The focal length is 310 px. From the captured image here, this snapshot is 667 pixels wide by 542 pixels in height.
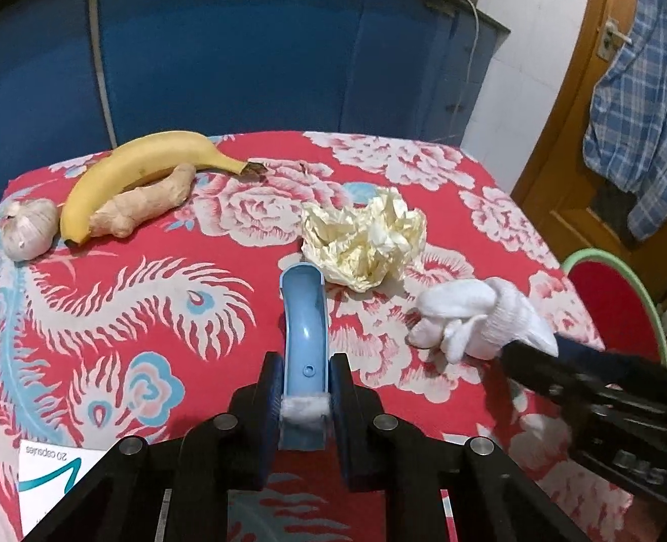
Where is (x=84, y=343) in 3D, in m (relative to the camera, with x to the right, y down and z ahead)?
(-0.134, 0.039, 0.127)

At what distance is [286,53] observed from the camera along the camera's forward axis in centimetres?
43.8

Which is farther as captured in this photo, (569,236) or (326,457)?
(569,236)

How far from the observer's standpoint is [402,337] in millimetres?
165

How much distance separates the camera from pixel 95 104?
0.921ft

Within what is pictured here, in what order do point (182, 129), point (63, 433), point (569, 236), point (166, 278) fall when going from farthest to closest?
1. point (569, 236)
2. point (182, 129)
3. point (166, 278)
4. point (63, 433)

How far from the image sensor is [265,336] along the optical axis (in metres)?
0.152

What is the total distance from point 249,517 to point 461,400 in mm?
117

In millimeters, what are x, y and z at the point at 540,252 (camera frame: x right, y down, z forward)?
(193, -19, 244)

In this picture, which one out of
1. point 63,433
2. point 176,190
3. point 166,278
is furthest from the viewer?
point 176,190

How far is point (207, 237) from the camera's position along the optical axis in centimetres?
19.0

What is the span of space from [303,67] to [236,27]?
16.2cm

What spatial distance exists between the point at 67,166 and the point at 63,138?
0.113 metres

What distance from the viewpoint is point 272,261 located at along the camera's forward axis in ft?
0.607

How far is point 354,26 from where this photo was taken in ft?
1.549

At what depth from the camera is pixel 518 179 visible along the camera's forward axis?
42.14 inches

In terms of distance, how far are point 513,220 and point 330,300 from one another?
0.214 metres

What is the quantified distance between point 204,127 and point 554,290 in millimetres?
513

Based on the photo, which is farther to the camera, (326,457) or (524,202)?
(524,202)

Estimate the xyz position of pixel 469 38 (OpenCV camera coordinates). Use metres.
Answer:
(0.445, -0.729, 0.715)

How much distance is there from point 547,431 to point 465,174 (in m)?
0.265

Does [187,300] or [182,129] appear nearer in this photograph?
[187,300]

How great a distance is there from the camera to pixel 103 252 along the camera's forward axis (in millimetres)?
168
